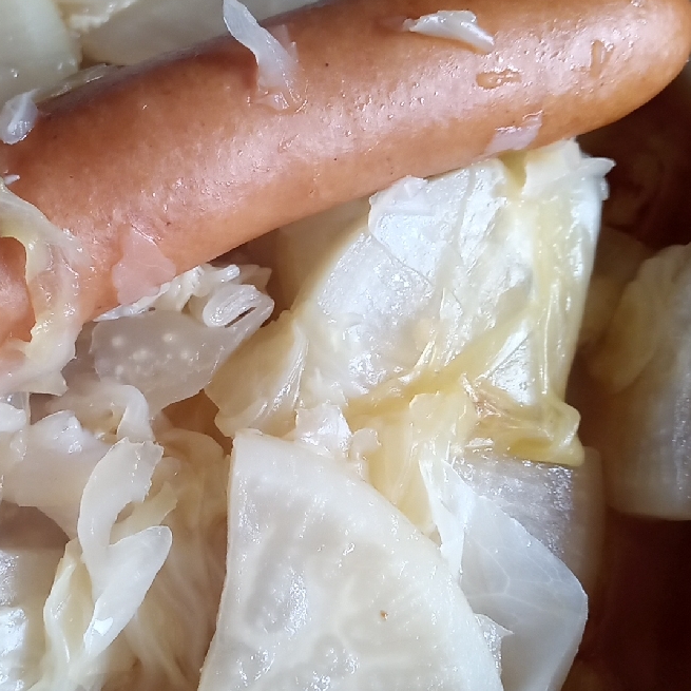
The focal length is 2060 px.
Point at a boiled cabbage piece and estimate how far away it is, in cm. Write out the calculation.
Position in the image: (439, 305)
Edges: (219, 409), (599, 225)
Span in the image = sqrt((599 - 219)^2 + (409 - 225)^2) = 422 px
Physical span ≈ 5.0 cm
Depth = focal length * physical span / span in the image = 2060 * 5.0 / 422 = 24.4 cm
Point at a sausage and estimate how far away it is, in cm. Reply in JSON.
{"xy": [121, 208], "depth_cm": 22.8}
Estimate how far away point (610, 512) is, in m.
0.26
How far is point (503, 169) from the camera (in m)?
0.25
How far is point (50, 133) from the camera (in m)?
0.23
